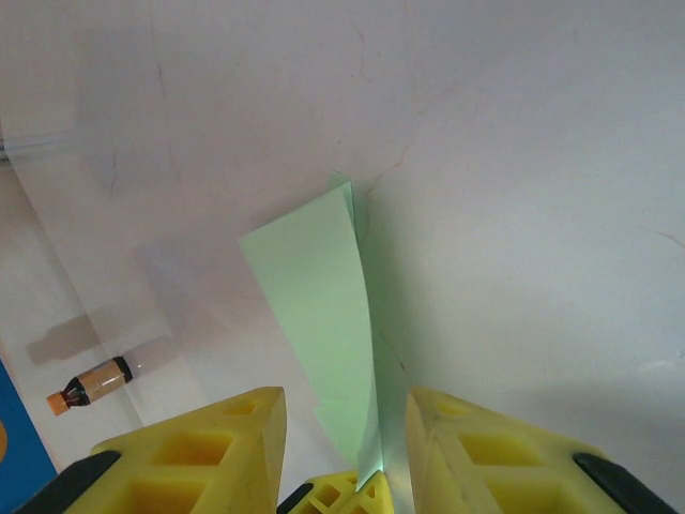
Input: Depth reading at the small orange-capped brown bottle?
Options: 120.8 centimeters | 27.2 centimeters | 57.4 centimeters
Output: 57.4 centimeters
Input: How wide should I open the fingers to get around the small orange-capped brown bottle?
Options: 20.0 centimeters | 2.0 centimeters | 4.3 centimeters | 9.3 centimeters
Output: 4.3 centimeters
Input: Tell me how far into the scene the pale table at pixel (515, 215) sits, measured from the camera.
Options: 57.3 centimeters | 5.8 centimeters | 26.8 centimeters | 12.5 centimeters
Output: 12.5 centimeters
